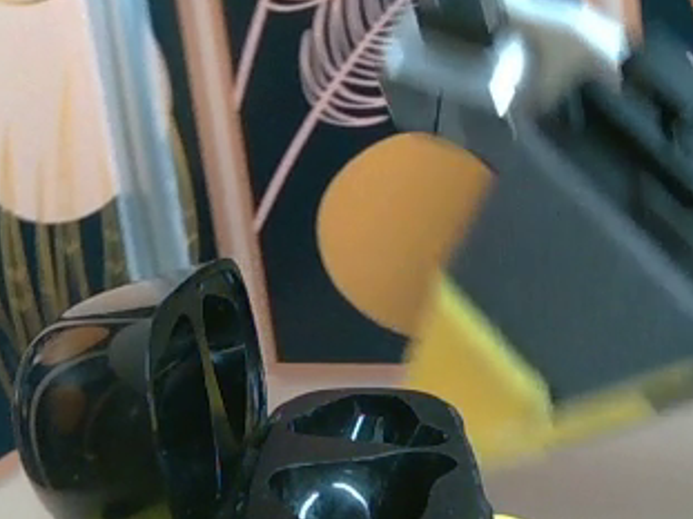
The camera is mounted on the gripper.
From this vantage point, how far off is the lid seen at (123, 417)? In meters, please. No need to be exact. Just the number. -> 0.07
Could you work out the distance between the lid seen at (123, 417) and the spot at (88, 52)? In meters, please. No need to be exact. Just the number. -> 0.78
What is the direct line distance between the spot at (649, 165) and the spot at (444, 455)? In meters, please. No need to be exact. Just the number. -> 0.13
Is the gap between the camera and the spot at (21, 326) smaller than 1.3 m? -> yes
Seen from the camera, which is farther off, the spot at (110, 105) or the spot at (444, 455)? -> spot at (110, 105)
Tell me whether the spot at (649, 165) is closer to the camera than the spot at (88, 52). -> yes
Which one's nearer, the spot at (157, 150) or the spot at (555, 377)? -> spot at (555, 377)
